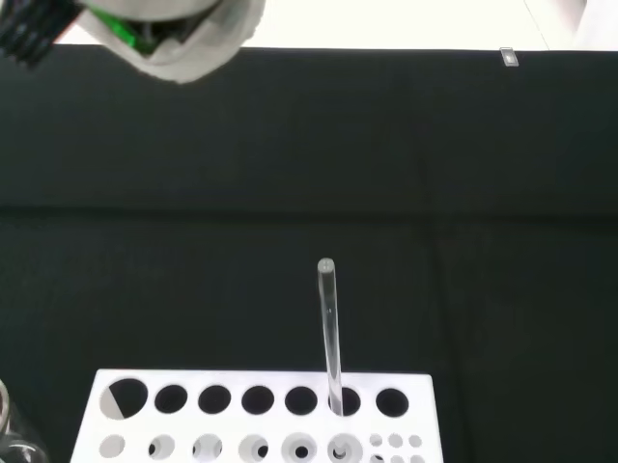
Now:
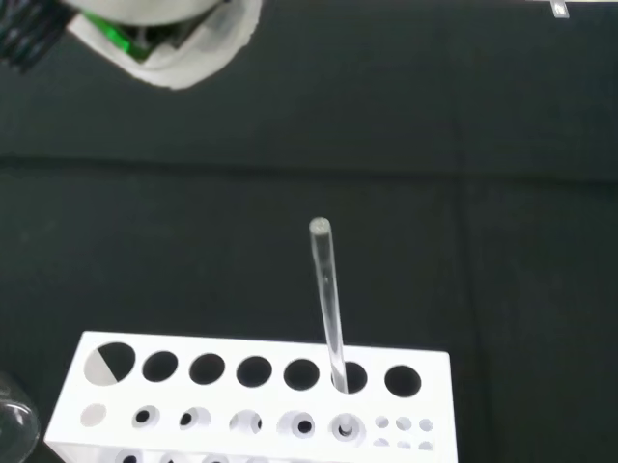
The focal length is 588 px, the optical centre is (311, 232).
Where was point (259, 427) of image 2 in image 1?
[260, 454]
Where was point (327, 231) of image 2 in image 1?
[332, 270]
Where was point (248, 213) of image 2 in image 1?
[238, 254]
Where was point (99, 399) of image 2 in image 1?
[117, 431]
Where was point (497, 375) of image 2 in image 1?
[475, 396]
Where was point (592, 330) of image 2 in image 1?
[557, 351]
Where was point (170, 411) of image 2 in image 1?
[183, 439]
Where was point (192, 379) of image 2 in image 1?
[201, 409]
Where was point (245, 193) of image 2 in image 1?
[235, 235]
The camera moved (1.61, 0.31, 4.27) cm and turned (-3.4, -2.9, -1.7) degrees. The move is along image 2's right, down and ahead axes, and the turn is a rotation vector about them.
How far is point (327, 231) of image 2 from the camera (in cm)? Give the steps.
Match in image 1: (332, 270)
Lens distortion: small
Corrected for the turn = (332, 270) rotated by (3.4, 2.9, 1.7) degrees = (361, 236)
Shift in x = 361 - 327 = 34 px
Pixels from centre = 361 - 311 = 50 px
Depth = (focal length * move right - pixels from centre * move ahead) / shift = (588 * 1.61 - 50 * 4.27) / 34 = (946.68 - 213.5) / 34 = 733.18 / 34 = 21.6 cm
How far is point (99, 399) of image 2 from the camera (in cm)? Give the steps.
Match in image 1: (117, 431)
Lens distortion: small
Corrected for the turn = (117, 431) rotated by (3.4, 2.9, 1.7) degrees = (147, 385)
Shift in x = 147 - 99 = 48 px
Pixels from centre = 147 - 311 = -164 px
Depth = (focal length * move right - pixels from centre * move ahead) / shift = (588 * 1.61 - (-164) * 4.27) / 48 = (946.68 - (-700.28)) / 48 = 1646.96 / 48 = 34.3 cm
